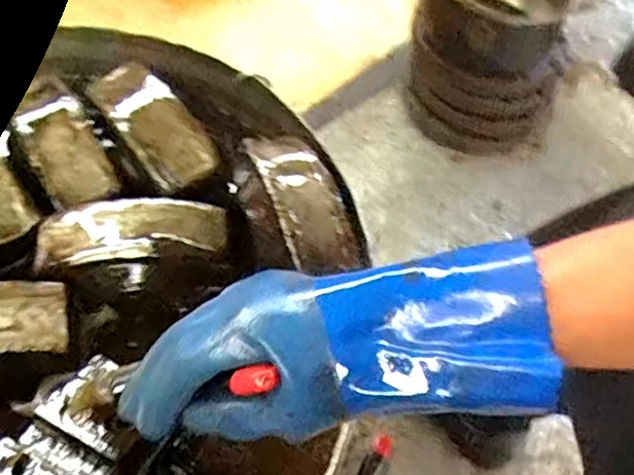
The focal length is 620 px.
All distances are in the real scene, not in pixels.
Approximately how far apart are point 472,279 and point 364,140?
0.811 meters

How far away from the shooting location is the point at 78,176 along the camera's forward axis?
56.0 cm

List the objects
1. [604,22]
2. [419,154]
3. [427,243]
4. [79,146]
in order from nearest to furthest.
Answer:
[79,146]
[427,243]
[419,154]
[604,22]

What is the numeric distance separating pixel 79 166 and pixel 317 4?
40.82 inches

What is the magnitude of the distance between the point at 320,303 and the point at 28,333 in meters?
0.267

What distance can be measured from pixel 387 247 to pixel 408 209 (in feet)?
0.289

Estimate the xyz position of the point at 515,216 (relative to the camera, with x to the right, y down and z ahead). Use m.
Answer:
(0.352, -0.037, 1.102)

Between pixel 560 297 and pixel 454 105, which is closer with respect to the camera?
pixel 560 297

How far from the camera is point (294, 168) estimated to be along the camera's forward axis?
54.7 cm

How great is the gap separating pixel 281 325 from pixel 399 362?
0.062 meters

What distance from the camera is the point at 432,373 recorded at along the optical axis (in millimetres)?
305

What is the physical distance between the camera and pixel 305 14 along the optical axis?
145.6cm

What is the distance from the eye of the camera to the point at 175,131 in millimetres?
582

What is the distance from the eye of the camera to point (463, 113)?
1.114 m

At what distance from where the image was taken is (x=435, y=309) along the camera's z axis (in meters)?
0.312

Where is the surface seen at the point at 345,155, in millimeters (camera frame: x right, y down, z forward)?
(49, -142, 1076)

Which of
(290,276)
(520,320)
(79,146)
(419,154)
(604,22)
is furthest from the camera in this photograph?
(604,22)

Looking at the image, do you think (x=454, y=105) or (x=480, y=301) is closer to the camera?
(x=480, y=301)

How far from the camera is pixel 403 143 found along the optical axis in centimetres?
112.8

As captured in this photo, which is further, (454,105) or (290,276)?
(454,105)

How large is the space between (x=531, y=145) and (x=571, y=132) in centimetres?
12.7

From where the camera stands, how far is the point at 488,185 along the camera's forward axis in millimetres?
1125

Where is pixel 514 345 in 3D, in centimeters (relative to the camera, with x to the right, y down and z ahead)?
(9.6, 5.3, 30.2)
